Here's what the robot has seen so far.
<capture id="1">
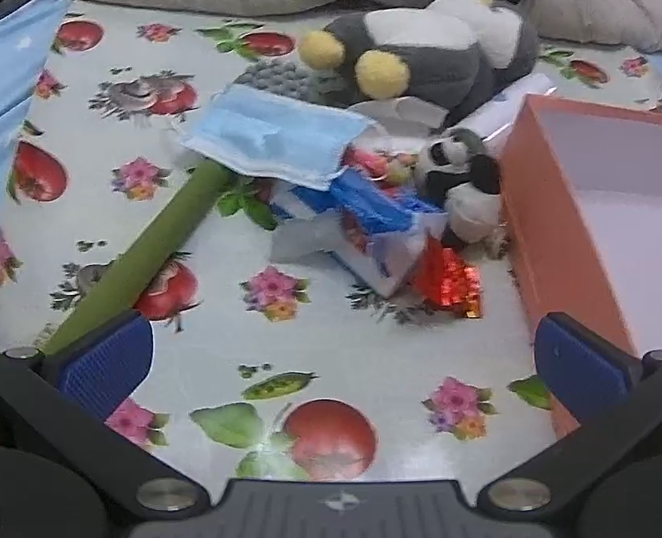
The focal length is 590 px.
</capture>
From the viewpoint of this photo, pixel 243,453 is 41 cm away.
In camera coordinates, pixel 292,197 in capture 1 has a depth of 54 cm.
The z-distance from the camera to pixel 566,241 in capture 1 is 46 cm.
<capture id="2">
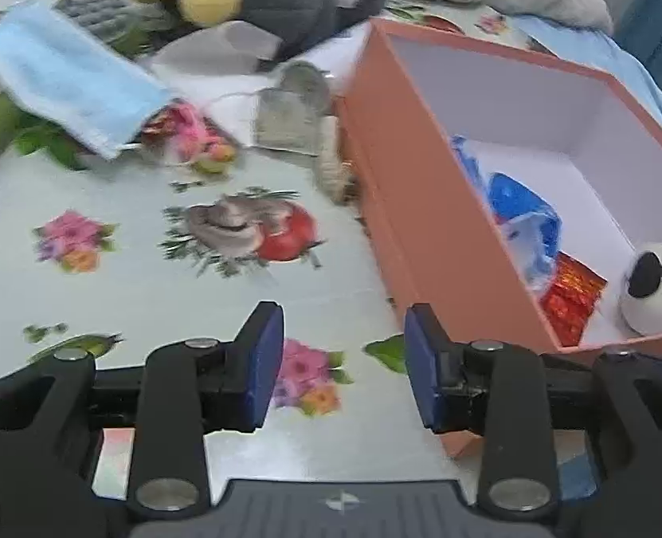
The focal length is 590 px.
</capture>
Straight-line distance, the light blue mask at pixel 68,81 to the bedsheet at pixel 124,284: 18 cm.
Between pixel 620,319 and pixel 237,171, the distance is 36 cm.
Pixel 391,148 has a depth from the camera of 45 cm.
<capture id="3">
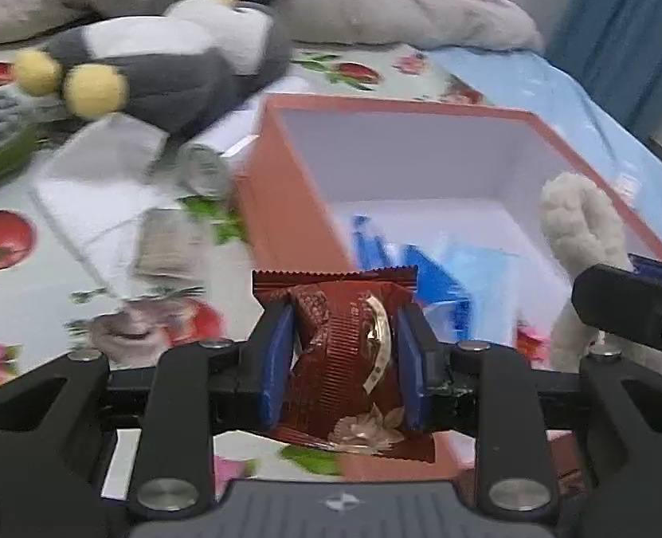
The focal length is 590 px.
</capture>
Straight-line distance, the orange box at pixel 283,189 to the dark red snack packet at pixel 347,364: 32 cm.
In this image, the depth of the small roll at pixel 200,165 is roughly 53 cm.
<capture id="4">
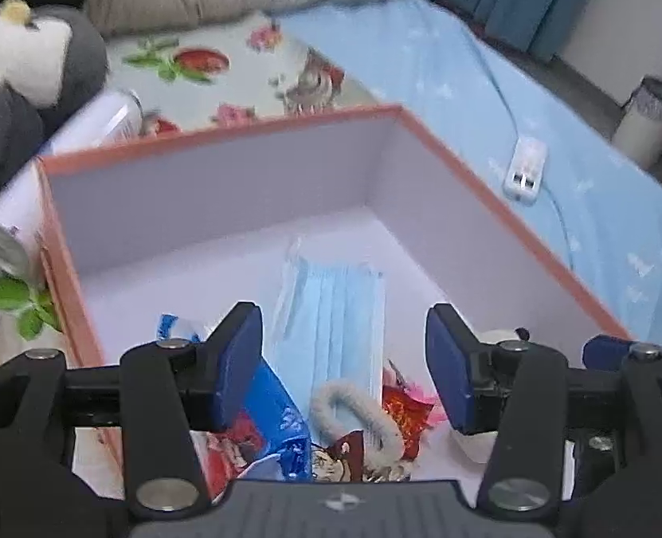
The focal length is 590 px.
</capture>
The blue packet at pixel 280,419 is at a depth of 30 cm.
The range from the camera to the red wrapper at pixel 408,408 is 41 cm.
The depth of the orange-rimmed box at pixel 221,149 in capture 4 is 43 cm.
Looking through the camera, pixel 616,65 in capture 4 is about 214 cm away.
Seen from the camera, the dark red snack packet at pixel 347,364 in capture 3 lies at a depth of 14 cm.
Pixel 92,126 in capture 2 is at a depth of 41 cm.
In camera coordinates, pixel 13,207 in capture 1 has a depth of 47 cm.
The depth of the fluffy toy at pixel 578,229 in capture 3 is 17 cm.
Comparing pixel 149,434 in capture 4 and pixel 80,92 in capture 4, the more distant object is pixel 80,92 in capture 4.
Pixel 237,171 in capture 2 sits 48 cm from the camera.
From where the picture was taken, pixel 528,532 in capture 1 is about 6 cm away.
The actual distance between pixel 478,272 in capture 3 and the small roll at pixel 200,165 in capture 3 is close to 27 cm.
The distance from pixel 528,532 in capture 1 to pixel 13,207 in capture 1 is 51 cm.
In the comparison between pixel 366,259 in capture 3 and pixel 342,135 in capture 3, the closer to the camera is pixel 366,259 in capture 3.
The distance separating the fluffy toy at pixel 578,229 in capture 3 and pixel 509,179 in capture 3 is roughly 49 cm.
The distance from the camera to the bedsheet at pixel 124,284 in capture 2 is 38 cm.
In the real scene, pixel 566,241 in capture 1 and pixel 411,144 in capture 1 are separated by 21 cm, point to point.
